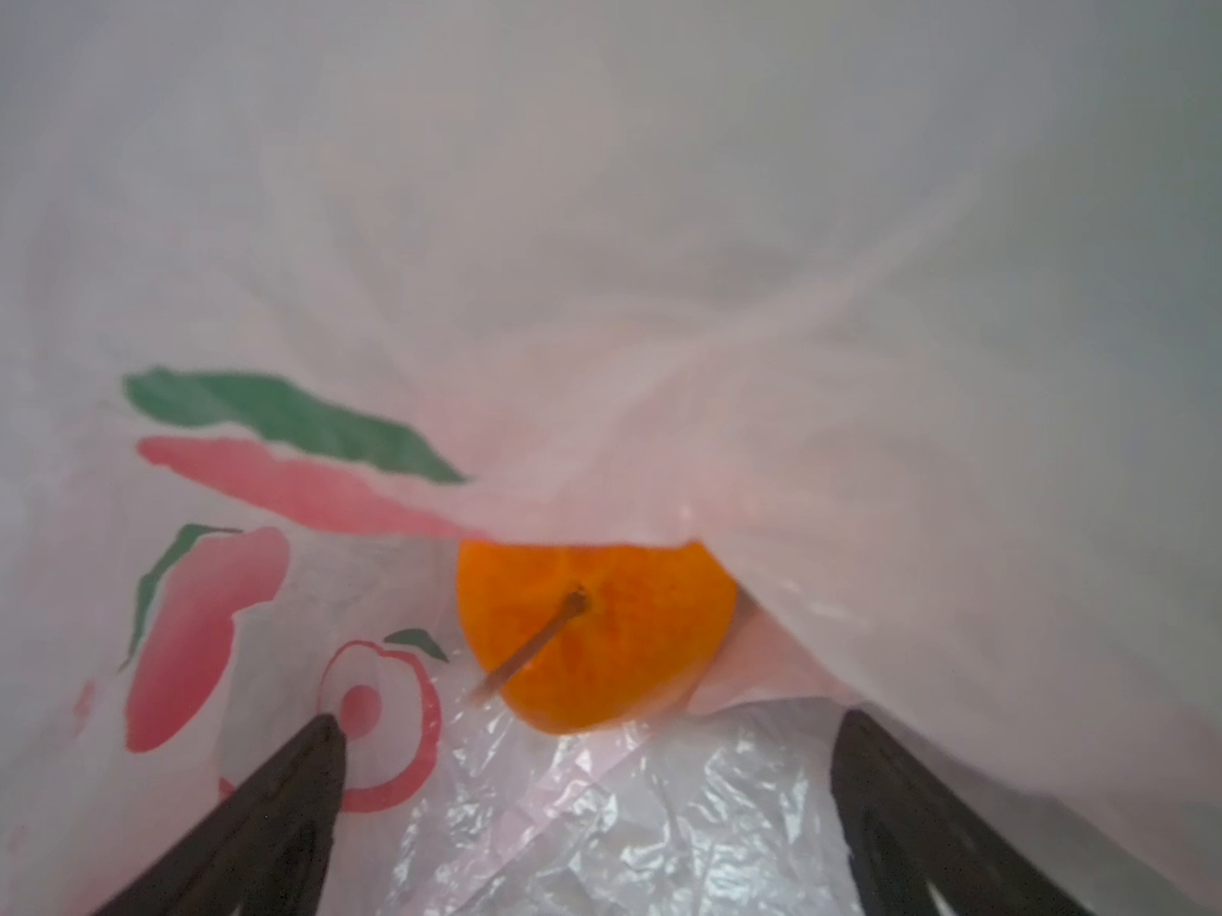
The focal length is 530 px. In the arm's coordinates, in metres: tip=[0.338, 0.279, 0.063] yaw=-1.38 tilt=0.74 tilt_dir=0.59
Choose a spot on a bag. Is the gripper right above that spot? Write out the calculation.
Bag: at (862, 276)
Going straight down, the gripper lands at: (638, 698)
Gap right in the image ≈ 0.056 m
Gap up in the image ≈ 0.097 m
Image right, in the arm's axes = (cos(yaw), sin(yaw)) = (cos(-1.38), sin(-1.38)) = (0.190, -0.982)
Image up, in the arm's axes = (-sin(yaw), cos(yaw)) = (0.982, 0.190)
Move = gap right × image right + gap up × image up = 0.056 × (0.190, -0.982) + 0.097 × (0.982, 0.190) = (0.106, -0.037) m
Goal = tip + move = (0.338, 0.279) + (0.106, -0.037) = (0.444, 0.242) m
Length of the move = √(0.106² + (-0.037)²) = 0.112 m
Lined up (within 0.02 m)? 0.112 ≥ 0.02, so no
